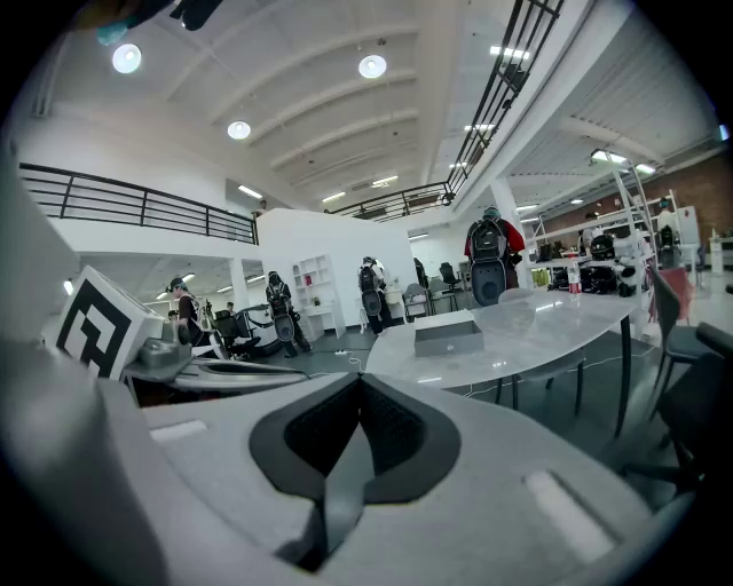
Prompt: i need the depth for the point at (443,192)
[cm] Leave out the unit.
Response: 500

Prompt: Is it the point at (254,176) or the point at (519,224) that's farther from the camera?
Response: point at (254,176)

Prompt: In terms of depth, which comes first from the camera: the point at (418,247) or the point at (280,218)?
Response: point at (280,218)

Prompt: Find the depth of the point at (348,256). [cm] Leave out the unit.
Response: 392

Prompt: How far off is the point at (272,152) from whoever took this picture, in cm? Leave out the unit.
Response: 470

